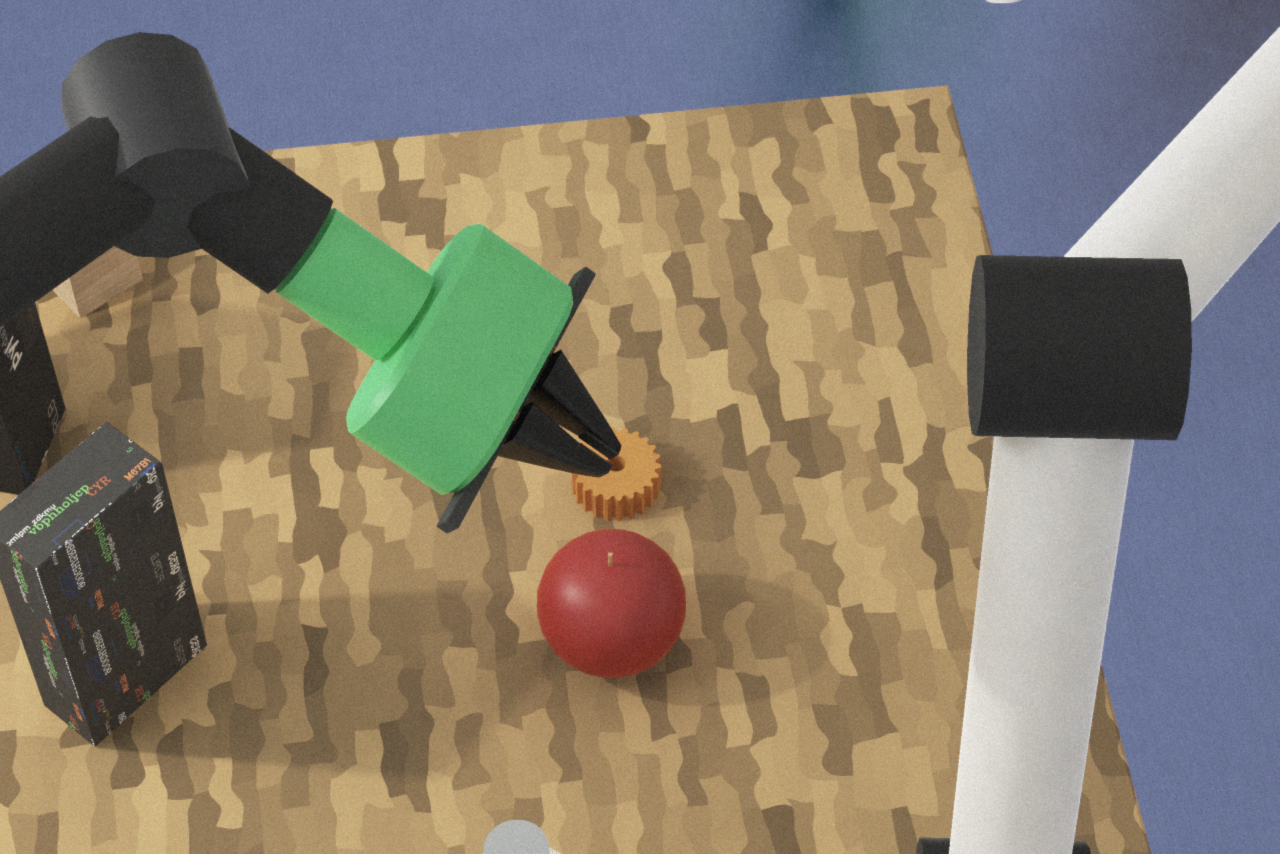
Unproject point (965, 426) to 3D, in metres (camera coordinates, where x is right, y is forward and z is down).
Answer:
(0.192, 1.613, 0.000)

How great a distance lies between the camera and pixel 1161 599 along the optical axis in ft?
8.110

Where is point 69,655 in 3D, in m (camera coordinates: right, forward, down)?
(-0.295, 1.414, 0.118)

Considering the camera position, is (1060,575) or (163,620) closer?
(1060,575)

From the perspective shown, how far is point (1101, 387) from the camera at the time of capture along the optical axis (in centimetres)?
104.4

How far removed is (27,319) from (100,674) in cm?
21.8

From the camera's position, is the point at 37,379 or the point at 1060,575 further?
the point at 37,379

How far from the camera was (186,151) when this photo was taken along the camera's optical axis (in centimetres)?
104.7

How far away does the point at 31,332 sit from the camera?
60.87 inches

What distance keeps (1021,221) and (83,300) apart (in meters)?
1.308

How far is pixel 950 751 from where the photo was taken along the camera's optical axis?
148.2 centimetres

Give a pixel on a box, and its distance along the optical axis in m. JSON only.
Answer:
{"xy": [99, 583], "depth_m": 1.399}

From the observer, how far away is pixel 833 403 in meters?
1.623

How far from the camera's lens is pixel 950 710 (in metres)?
1.497

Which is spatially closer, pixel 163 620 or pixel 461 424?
pixel 461 424

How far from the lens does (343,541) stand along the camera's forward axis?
1566 mm

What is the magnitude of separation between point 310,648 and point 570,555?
16.3cm

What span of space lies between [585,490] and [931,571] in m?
0.202
